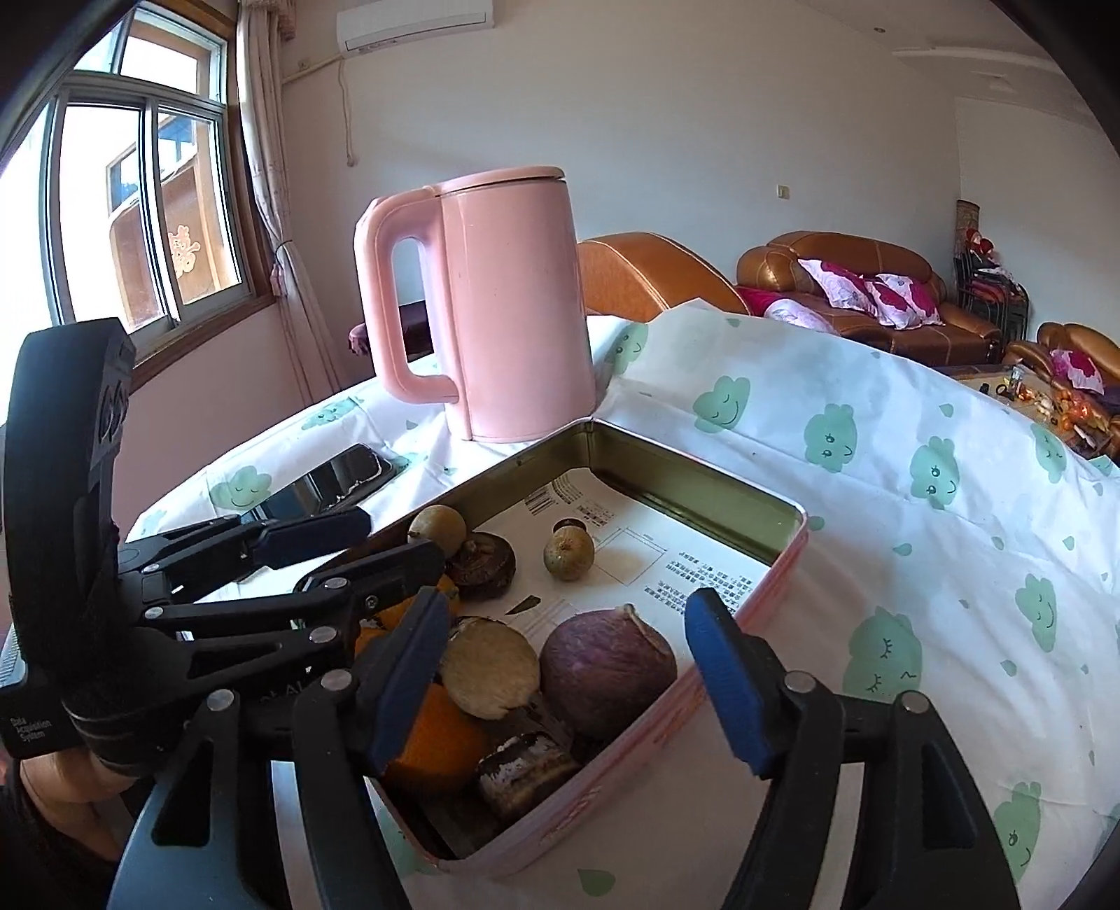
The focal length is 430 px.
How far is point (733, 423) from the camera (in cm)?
32.6
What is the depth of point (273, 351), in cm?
150.8
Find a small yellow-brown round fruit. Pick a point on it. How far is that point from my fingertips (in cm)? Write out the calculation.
Where the fingertips would meet: pixel (569, 600), depth ≈ 12.9 cm
Small yellow-brown round fruit: pixel (437, 523), depth ≈ 19.5 cm
Forward = object depth - fingertip depth = 19.5 - 12.9 = 6.6 cm
Right of the fingertips ≈ -6.1 cm
Down from the fingertips ≈ -1.7 cm
Straight-line distance = sqrt(forward^2 + right^2 + down^2) = sqrt(6.6^2 + (-6.1)^2 + (-1.7)^2) = 9.1 cm
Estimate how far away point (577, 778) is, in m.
0.10
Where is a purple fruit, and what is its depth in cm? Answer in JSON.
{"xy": [604, 665], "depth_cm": 12.5}
